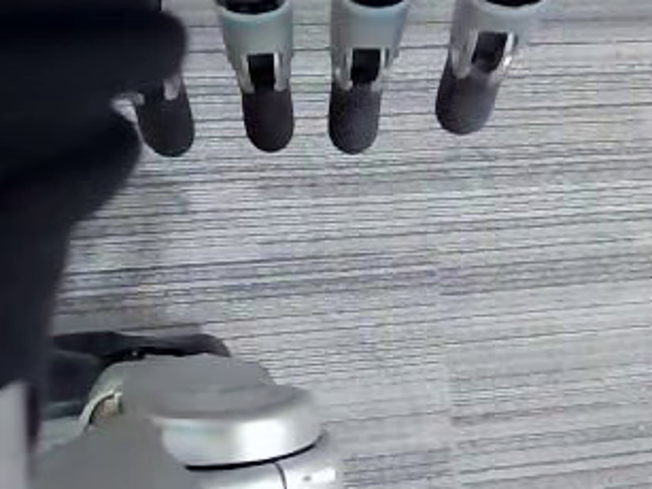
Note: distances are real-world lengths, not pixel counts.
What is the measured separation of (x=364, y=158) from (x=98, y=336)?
0.291 m

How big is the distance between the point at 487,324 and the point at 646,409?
0.589 feet

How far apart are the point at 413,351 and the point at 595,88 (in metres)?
0.318

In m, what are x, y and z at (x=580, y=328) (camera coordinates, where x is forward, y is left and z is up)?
(0.673, -0.243, -0.081)

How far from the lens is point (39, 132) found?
57mm

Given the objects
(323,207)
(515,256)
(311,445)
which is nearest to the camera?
(311,445)

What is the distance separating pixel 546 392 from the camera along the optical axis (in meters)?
0.662

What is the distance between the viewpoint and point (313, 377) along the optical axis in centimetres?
61.1

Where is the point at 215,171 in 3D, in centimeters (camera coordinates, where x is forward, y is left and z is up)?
(59.7, 10.0, 6.6)

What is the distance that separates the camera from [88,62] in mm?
60

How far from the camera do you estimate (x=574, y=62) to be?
0.689m

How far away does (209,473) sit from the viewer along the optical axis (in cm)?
25.7

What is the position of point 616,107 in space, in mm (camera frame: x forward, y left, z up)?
(696, -284, 135)

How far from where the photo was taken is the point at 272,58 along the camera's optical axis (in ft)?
0.597

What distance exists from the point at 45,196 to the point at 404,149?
599mm

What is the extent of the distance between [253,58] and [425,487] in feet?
1.771

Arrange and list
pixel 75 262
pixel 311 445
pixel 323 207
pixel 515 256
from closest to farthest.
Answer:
pixel 311 445 < pixel 75 262 < pixel 323 207 < pixel 515 256

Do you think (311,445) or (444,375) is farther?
(444,375)

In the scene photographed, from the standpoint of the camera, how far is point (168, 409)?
274 millimetres

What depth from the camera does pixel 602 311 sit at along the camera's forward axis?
0.679 metres

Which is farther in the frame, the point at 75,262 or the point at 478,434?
the point at 478,434

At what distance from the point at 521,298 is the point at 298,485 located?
0.448 meters
